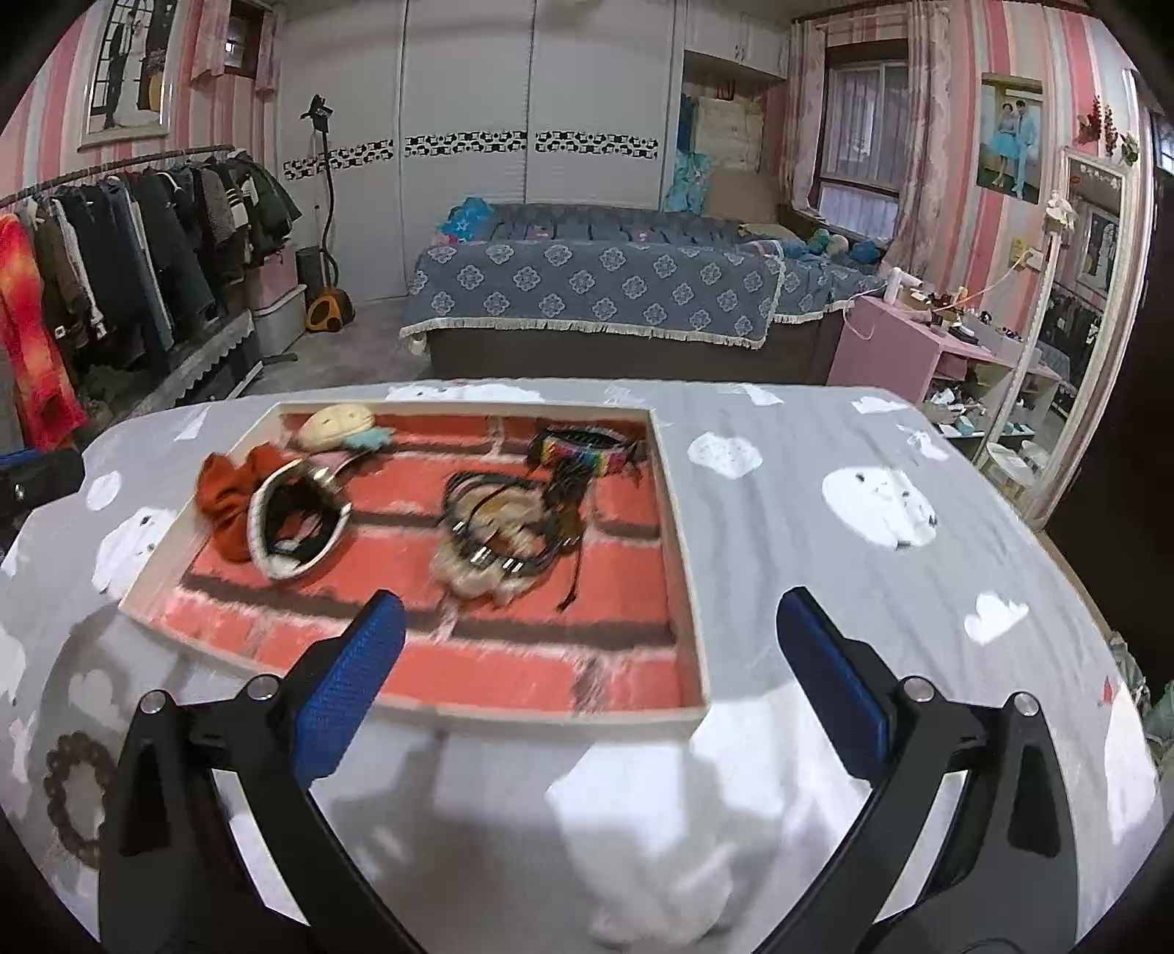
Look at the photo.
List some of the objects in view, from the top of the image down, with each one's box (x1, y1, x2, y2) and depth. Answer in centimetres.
- orange vacuum cleaner: [302, 95, 354, 332], 255.7 cm
- bed: [401, 205, 882, 384], 140.2 cm
- pink desk: [828, 298, 1014, 405], 142.6 cm
- shallow brick-patterned box: [121, 402, 709, 738], 21.0 cm
- cream plush toy: [296, 404, 394, 454], 30.3 cm
- colorful woven bracelet: [529, 426, 638, 477], 31.6 cm
- orange scrunchie: [195, 443, 288, 563], 22.6 cm
- black braided bracelet: [442, 471, 561, 577], 22.5 cm

